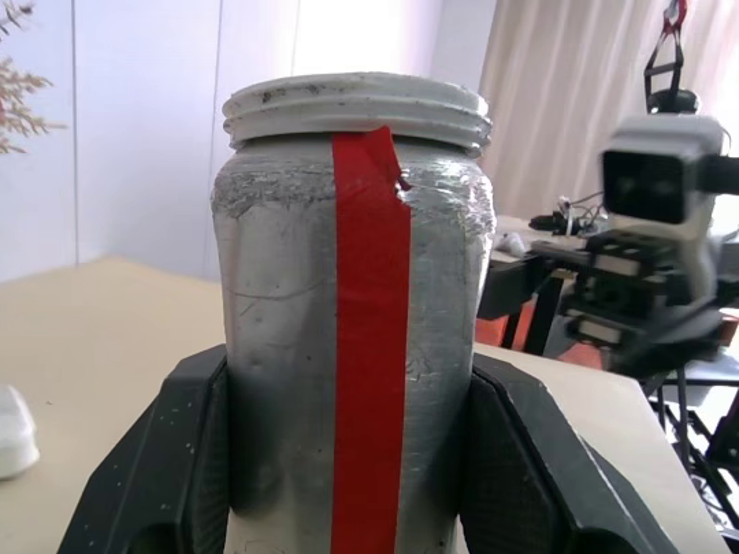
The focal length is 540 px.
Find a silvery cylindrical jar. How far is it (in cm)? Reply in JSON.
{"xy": [275, 218], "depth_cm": 7.2}
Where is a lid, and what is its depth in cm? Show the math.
Pixel: (420, 108)
Endpoints: (223, 107), (486, 116)
Apparent span = √((486 - 223)² + (116 - 107)²) = 263 px
True span ≈ 3.8 cm
Distance = focal length · true span / apparent span = 540 · 3.8 / 263 = 7.8 cm
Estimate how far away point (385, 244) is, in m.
0.069
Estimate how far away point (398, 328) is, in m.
0.072
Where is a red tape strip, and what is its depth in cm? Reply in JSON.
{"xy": [372, 215], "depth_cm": 6.9}
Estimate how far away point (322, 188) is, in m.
0.070
